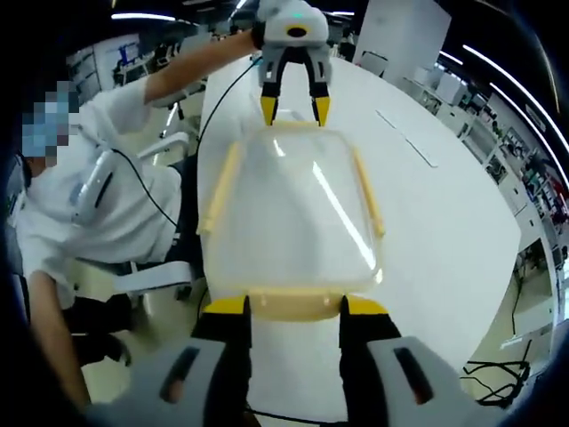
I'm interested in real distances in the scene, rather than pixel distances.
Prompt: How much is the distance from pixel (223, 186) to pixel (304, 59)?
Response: 21.4 centimeters

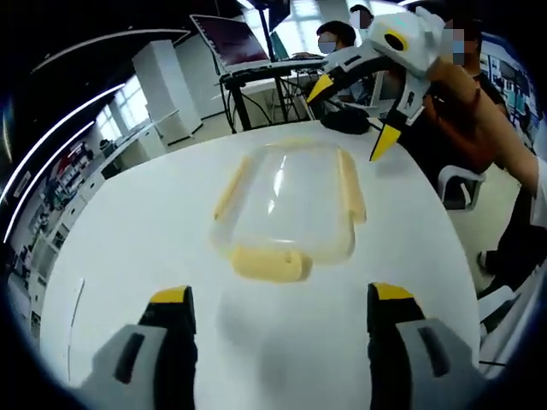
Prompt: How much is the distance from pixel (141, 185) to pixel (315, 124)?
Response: 44.8 centimeters

